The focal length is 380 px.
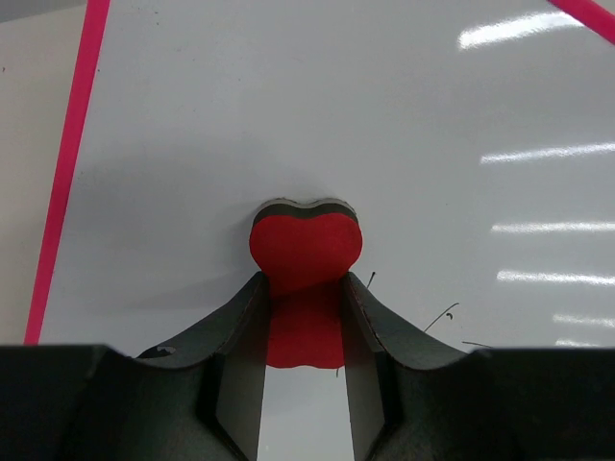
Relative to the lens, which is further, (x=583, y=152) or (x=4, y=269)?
(x=4, y=269)

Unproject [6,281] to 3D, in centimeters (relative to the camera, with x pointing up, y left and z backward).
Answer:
(-2.6, 17.7, -21.7)

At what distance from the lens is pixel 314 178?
5.23 inches

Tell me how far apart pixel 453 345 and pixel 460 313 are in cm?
1.7

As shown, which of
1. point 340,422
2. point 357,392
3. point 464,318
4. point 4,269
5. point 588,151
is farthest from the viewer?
point 4,269

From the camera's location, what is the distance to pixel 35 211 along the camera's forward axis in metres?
0.23

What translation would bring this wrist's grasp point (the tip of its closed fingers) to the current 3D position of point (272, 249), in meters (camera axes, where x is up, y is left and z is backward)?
(0.013, 0.011, 0.024)

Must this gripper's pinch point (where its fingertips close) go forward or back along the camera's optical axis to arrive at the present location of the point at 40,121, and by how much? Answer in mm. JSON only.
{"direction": "forward", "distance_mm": 83}

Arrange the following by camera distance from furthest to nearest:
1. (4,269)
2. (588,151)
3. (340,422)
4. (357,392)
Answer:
(4,269), (340,422), (588,151), (357,392)

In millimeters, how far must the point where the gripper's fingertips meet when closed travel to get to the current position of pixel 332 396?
64

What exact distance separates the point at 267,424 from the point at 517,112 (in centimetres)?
16.8

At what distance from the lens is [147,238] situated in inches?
5.52

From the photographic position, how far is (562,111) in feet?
0.41

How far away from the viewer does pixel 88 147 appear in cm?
12.9

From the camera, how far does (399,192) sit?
13.4 cm

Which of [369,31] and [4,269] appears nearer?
[369,31]

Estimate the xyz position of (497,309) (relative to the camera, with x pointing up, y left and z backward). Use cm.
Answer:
(-3.1, -7.8, -15.7)

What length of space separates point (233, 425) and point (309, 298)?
59mm

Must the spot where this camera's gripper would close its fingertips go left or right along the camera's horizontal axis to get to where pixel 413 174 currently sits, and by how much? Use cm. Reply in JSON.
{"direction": "right", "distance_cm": 3.8}

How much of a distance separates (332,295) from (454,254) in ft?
0.17

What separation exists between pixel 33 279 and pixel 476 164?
0.24 metres

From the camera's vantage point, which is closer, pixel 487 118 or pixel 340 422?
pixel 487 118

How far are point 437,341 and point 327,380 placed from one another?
101 mm

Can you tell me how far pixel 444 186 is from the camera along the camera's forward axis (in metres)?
0.13

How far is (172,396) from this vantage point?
4.9 centimetres

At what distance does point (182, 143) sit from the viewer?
0.13m

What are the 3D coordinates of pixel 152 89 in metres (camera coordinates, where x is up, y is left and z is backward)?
(0.048, 0.051, -0.121)
